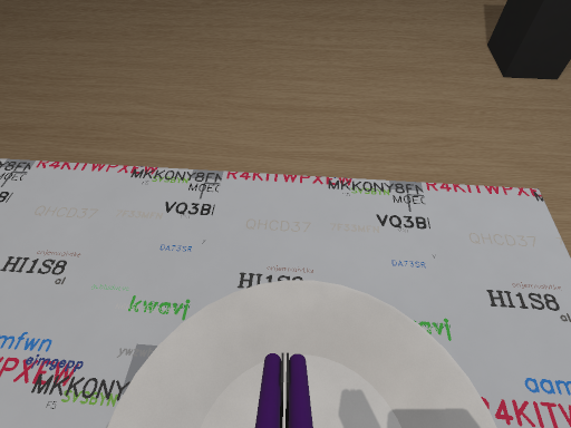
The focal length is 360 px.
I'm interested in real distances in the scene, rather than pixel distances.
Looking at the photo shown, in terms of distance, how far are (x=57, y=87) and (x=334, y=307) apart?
2.37 m

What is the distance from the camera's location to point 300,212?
321mm

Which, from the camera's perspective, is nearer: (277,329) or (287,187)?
(277,329)

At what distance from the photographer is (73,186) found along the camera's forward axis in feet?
1.11

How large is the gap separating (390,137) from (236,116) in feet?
2.61

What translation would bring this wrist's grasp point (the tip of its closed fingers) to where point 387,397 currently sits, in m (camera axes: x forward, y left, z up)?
(0.114, -0.064, -0.063)

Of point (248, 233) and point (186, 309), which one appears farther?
point (248, 233)

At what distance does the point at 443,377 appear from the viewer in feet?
0.73

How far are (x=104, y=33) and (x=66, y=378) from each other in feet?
9.11

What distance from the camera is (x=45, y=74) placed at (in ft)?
7.01

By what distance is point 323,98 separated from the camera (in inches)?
78.27

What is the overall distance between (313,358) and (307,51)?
233.9 centimetres

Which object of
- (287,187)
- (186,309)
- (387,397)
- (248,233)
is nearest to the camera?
(387,397)

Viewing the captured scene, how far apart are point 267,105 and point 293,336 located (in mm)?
1836

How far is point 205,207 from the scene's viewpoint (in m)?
0.32

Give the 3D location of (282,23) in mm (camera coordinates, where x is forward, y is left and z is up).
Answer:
(2515, 19, 1324)

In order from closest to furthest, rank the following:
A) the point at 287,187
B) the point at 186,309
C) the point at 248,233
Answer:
the point at 186,309
the point at 248,233
the point at 287,187

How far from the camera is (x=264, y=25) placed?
250.5 cm

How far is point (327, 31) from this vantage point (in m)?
2.45

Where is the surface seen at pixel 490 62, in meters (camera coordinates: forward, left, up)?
(2.207, -1.251, 0.924)

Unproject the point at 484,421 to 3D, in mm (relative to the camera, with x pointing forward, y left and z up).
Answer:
(206, -114, -119)

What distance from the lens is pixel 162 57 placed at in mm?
2249

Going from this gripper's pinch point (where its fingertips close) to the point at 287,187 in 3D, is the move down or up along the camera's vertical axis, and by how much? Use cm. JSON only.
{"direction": "up", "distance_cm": 7.7}

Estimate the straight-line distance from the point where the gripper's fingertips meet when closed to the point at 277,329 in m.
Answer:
0.14

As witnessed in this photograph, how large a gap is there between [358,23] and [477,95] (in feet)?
3.30

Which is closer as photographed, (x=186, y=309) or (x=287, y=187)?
(x=186, y=309)

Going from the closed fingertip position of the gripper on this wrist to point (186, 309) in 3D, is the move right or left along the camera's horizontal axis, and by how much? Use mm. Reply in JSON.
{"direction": "left", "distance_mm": 73}
